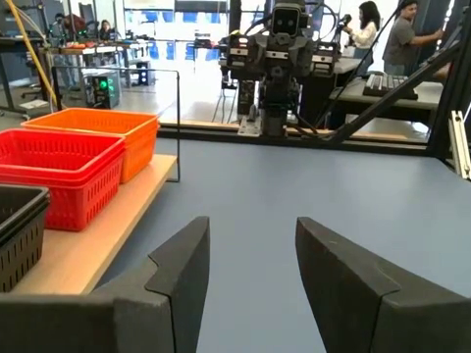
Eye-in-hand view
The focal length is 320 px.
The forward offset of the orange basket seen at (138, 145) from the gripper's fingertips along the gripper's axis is 324 millimeters.
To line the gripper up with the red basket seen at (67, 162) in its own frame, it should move 205 millimeters to the left and 60 millimeters down.
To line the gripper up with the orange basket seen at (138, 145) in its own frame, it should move 123 millimeters to the left and 48 millimeters down.
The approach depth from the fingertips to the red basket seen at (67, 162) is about 285 millimeters.
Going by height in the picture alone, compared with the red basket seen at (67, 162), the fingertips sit lower.
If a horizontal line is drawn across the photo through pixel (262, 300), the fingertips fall above it.
